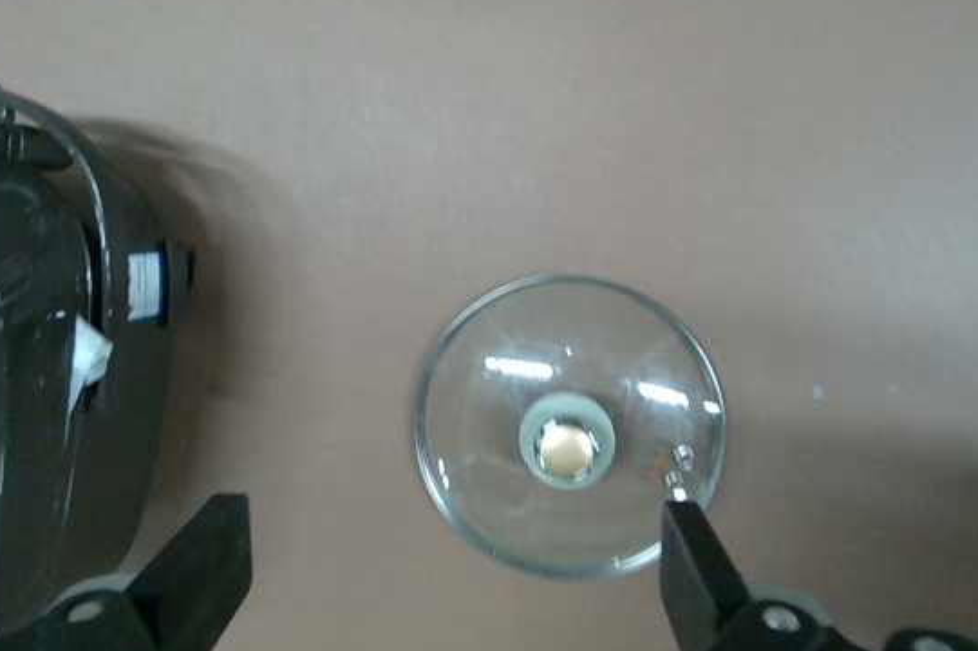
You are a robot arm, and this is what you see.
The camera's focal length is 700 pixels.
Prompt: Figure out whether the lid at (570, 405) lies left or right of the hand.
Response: Right.

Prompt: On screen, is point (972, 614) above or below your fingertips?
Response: Below.

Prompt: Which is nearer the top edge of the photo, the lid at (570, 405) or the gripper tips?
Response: The lid at (570, 405).

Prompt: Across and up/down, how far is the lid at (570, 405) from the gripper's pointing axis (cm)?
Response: Right 6.0 centimeters; down 6.5 centimeters.

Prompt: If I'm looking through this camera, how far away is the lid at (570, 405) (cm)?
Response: About 51.2 centimeters.

